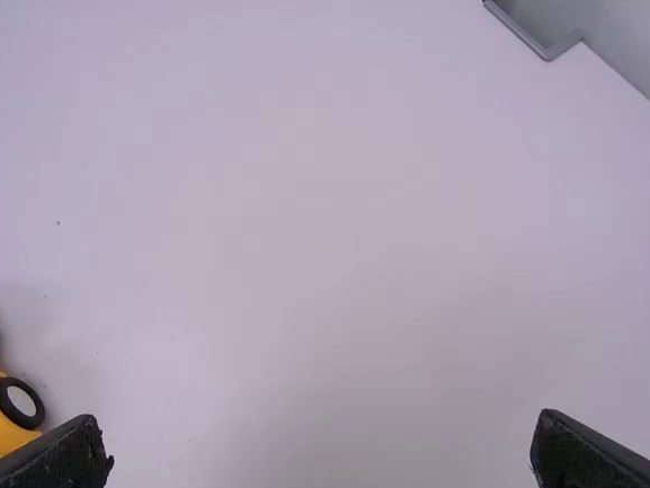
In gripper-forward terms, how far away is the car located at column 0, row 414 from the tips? Around 2.6 in.
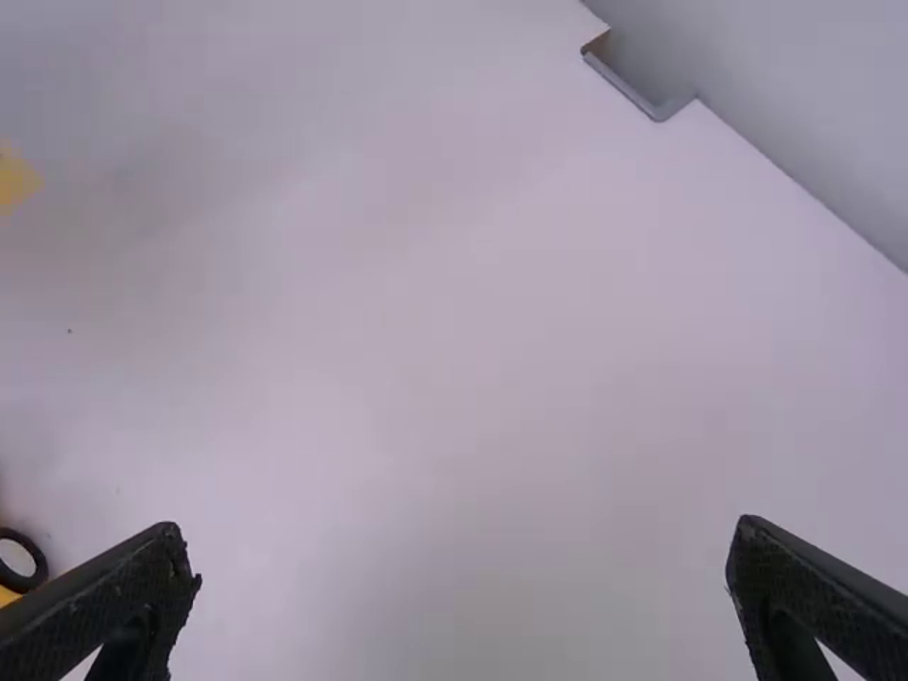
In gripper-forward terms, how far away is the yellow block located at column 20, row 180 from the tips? Around 7.9 in.
